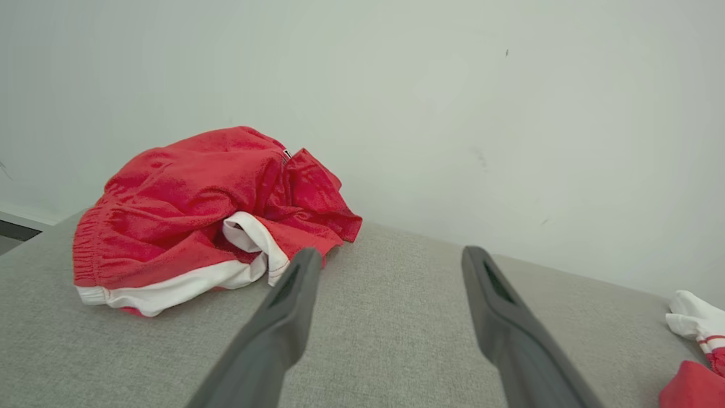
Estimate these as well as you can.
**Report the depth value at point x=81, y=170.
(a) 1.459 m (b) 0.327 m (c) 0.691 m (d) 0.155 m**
c

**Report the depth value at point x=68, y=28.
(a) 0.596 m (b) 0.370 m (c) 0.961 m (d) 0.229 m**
a

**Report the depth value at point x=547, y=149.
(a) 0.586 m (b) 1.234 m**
a

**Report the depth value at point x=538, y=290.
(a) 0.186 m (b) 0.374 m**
b

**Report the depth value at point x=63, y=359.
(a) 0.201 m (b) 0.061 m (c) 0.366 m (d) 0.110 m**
a

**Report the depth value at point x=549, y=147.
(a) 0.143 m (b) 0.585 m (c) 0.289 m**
b

